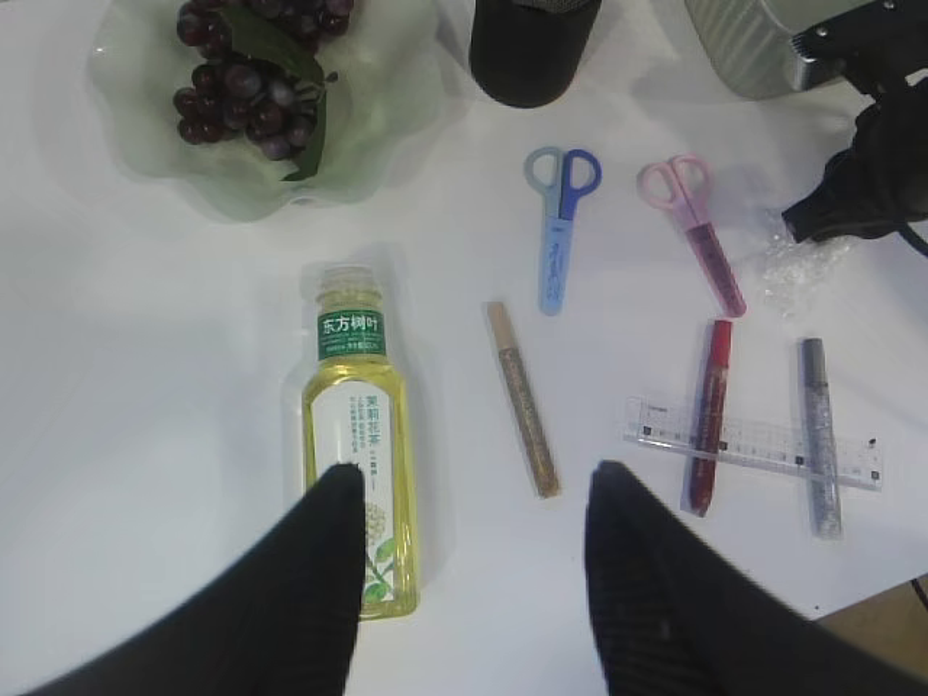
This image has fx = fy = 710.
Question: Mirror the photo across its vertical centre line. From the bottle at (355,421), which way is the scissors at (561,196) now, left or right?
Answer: Left.

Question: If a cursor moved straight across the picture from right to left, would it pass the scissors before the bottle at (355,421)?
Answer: Yes.

